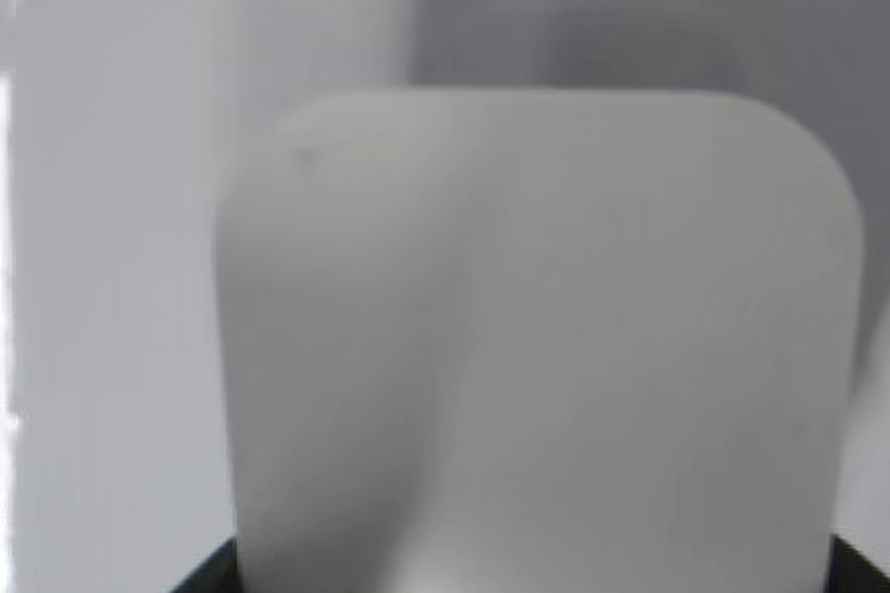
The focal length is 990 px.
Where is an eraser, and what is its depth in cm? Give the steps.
Location: (535, 407)
Endpoints: (235, 500), (832, 500)
Size in pixels = 832 - 235 = 597 px
Actual size ≈ 6.0 cm
Depth = focal length * actual size / size in pixels = 990 * 6.0 / 597 = 9.9 cm
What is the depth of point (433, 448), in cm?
9.6
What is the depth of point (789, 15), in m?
0.15
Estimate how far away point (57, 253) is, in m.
0.18
